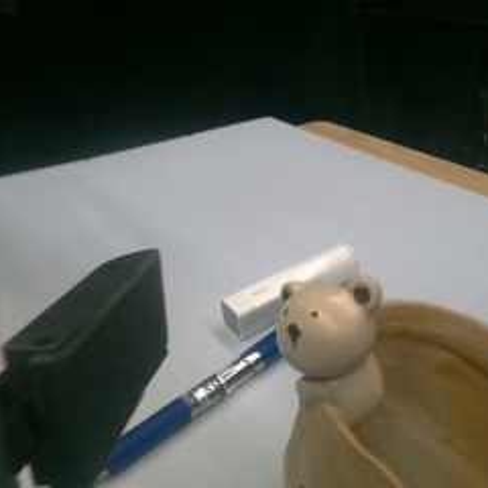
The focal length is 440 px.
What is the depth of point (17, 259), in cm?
30.8
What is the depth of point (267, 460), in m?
0.185
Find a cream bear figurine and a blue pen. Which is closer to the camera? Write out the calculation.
Cream bear figurine: pixel (324, 328), depth ≈ 11.0 cm
Blue pen: pixel (161, 425), depth ≈ 18.9 cm
Compare the depths: 11.0 < 18.9
Closer: cream bear figurine
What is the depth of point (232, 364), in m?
0.218
